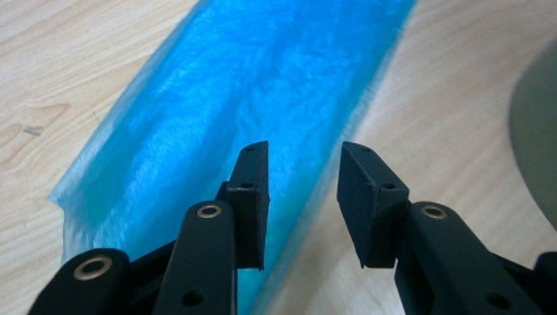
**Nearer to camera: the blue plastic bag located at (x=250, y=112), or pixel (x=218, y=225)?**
The nearer one is pixel (x=218, y=225).

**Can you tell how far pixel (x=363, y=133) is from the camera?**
Roughly 0.152 meters.

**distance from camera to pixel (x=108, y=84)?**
Somewhere near 0.163 meters.

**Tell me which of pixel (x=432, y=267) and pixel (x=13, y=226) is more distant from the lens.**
It's pixel (x=13, y=226).

